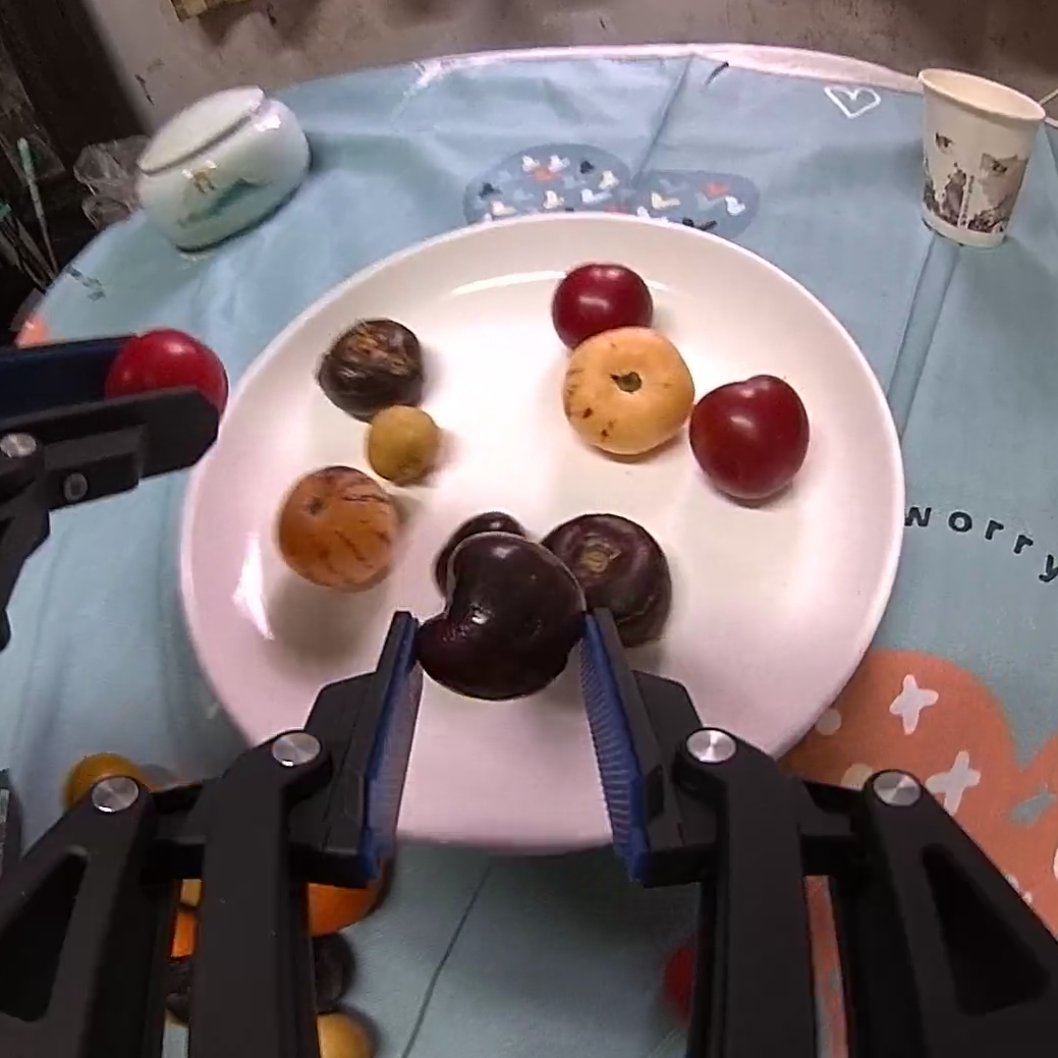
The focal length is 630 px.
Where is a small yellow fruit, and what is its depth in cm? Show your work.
Position in the image: (402, 438)
Edges: (367, 436), (438, 454)
Size in pixels = √((438 - 367)² + (454 - 436)²) = 73 px
Real size ≈ 2.7 cm
Depth = focal length × real size / size in pixels = 630 × 2.7 / 73 = 23.3 cm
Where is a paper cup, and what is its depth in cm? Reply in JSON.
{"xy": [980, 125], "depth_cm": 19.5}
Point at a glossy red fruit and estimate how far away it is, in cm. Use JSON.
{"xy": [747, 429], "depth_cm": 18.1}
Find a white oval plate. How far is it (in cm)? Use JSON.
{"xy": [781, 590], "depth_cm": 17.9}
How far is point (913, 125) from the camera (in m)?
0.300
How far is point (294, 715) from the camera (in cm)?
17.8
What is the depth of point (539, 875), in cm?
15.5
